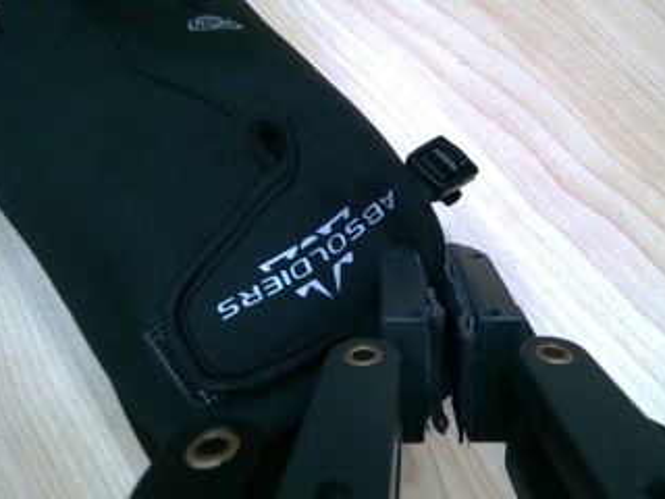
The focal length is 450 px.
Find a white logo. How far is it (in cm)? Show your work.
Location: (323, 252)
Edge pixels: (298, 243), (333, 295)
Apparent size = √((333 - 298)² + (295 - 243)²) = 63 px
Actual size ≈ 1.4 cm
Distance from the camera = focal length · actual size / apparent size = 450 · 1.4 / 63 = 10.0 cm
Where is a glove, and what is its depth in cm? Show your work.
Location: (208, 198)
Edge pixels: (42, 262), (330, 88)
Apparent size = √((330 - 42)² + (262 - 88)²) = 336 px
Actual size ≈ 8.9 cm
Distance from the camera = focal length · actual size / apparent size = 450 · 8.9 / 336 = 11.9 cm
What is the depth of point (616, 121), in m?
0.192
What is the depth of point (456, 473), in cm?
14.0
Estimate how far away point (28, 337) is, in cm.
14.4
